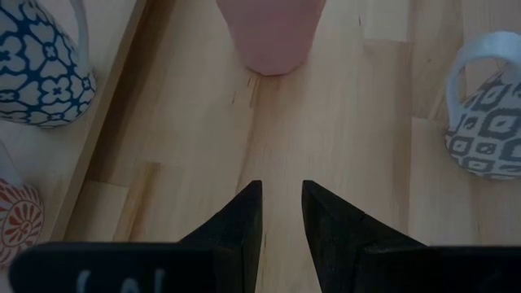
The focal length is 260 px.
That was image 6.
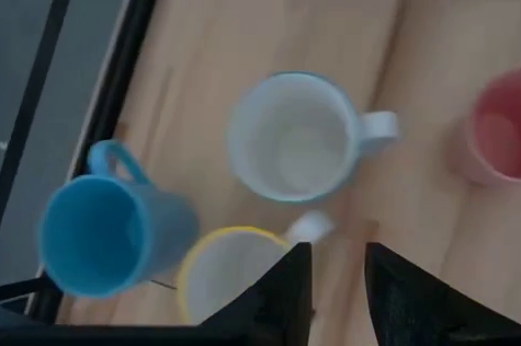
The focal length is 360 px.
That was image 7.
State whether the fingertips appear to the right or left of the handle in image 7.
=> left
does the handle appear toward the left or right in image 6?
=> right
